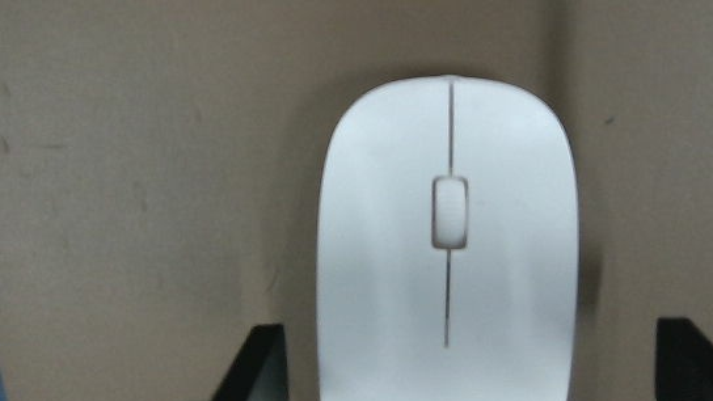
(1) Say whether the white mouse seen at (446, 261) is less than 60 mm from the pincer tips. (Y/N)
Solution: Y
